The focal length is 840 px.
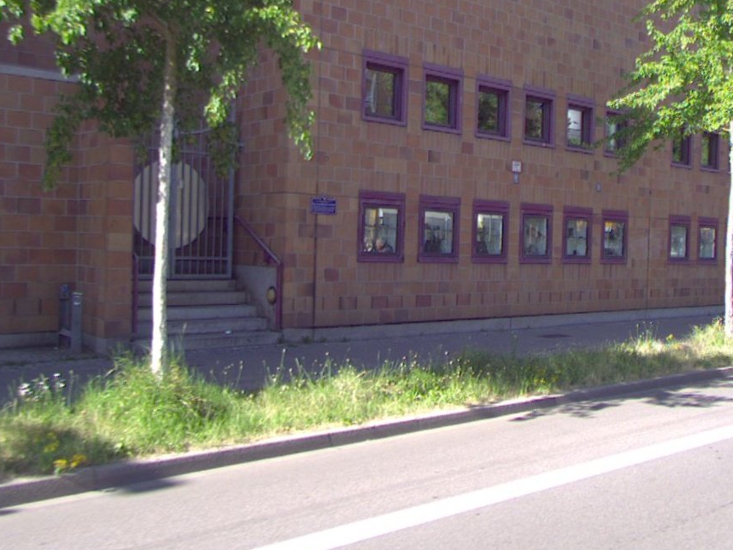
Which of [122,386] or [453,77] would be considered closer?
[122,386]

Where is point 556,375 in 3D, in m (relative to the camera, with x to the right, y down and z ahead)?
(2.14, 1.08, 9.46)

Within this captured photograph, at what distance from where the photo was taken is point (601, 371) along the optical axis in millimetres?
10087

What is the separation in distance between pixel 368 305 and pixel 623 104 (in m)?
5.47

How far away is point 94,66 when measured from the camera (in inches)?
278

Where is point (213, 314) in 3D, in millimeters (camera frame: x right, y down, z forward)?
(-2067, 509, 11485)

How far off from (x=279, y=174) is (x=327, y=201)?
2.59ft

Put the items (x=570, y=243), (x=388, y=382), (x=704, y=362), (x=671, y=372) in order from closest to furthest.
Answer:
(x=388, y=382) → (x=671, y=372) → (x=704, y=362) → (x=570, y=243)

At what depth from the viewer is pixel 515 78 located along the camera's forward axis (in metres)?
14.3

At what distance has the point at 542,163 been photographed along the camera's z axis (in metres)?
14.8

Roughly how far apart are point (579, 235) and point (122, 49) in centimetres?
1067

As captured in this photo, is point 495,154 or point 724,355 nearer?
point 724,355

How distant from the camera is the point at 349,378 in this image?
28.2 feet

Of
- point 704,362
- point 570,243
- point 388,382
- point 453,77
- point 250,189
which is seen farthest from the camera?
point 570,243

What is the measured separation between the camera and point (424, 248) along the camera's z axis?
1312 centimetres

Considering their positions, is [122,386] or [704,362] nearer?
[122,386]

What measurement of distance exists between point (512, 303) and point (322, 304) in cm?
404

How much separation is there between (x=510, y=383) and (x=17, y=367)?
5.31m

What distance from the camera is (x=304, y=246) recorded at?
38.3 feet

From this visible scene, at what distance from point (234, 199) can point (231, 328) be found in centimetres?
216

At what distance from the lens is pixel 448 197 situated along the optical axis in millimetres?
13388

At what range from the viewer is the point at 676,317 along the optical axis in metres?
17.3

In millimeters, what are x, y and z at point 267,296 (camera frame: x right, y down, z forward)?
(-1391, 288, 11927)
